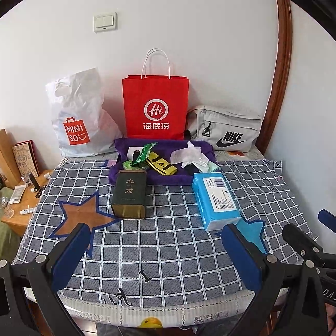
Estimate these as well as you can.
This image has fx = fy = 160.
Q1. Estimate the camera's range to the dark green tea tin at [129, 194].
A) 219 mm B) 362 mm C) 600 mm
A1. B) 362 mm

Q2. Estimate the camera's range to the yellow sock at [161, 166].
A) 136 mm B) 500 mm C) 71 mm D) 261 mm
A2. B) 500 mm

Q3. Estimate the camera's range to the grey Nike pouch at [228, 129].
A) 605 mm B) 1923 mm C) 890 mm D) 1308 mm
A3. A) 605 mm

